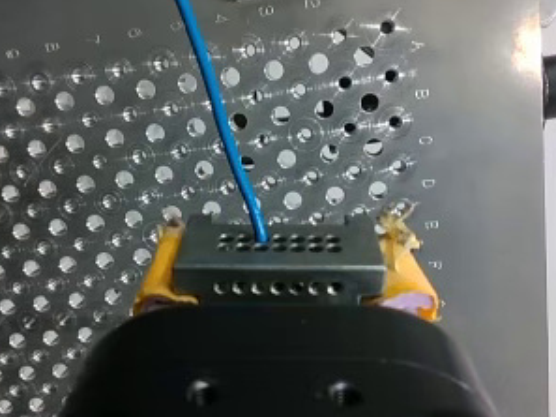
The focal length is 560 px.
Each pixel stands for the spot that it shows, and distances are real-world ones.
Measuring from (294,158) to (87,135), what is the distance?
10.8 cm

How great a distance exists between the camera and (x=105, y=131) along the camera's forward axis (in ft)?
0.959

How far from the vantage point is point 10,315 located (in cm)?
32.5

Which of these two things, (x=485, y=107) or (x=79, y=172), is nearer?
(x=485, y=107)

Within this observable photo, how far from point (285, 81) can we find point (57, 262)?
6.32 inches

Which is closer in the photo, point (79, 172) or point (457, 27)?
point (457, 27)

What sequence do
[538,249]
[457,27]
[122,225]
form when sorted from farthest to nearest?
[122,225] > [538,249] > [457,27]

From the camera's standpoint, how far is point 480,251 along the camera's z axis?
28.6cm

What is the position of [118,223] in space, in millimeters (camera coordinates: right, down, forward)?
(-86, 8, 305)

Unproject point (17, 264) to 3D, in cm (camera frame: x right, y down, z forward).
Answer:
(-14.5, 3.1, 31.6)

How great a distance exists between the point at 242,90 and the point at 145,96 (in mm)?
50

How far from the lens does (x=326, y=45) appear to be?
0.269 metres

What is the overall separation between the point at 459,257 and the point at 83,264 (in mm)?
202

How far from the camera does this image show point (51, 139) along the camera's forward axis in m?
0.296

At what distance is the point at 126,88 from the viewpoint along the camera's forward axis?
0.285 m

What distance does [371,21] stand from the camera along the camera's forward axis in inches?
10.40

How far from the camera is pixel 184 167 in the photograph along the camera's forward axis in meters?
0.293

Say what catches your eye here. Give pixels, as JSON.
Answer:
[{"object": "blue cable", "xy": [216, 103]}, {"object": "connector", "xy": [272, 268]}]
